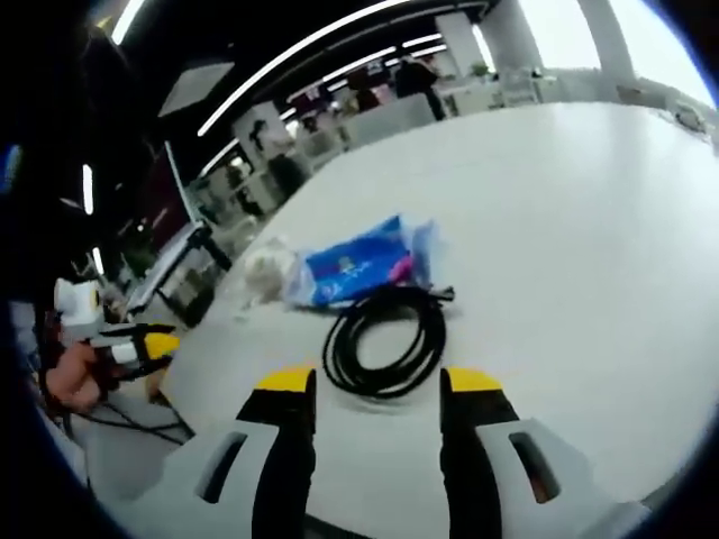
range to the blue bag seen at (x=362, y=263): 285mm
depth reading for the surface at (x=539, y=224): 235mm
range the blue bag seen at (x=362, y=263) to the surface at (x=449, y=385): 210mm
depth to the surface at (x=472, y=201): 326mm
viewer distance to the surface at (x=265, y=72): 2760mm
estimated depth of the surface at (x=255, y=292): 393mm
farther of the surface at (x=454, y=230) and the surface at (x=449, y=385): the surface at (x=454, y=230)
the surface at (x=294, y=348) distance from lens: 252mm
